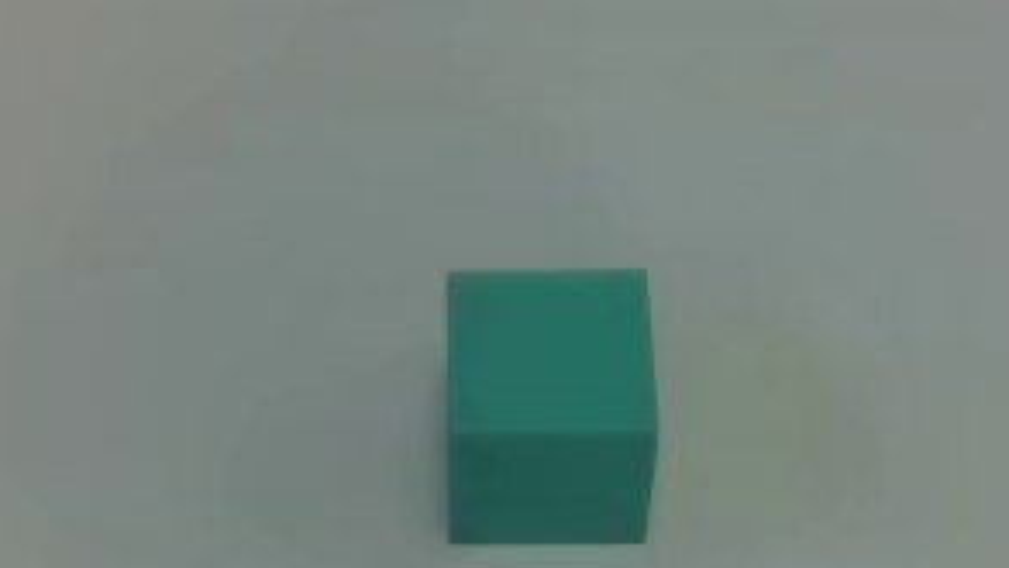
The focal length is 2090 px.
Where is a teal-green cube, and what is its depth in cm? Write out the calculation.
Position in the image: (549, 349)
Opposite edges: (552, 273), (552, 542)
Span in the image = 542 − 273 = 269 px
Actual span ≈ 5.4 cm
Depth = focal length × actual span / span in the image = 2090 × 5.4 / 269 = 42.0 cm
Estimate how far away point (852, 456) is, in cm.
43.8
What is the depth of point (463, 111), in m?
0.50
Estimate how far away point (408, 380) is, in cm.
45.0
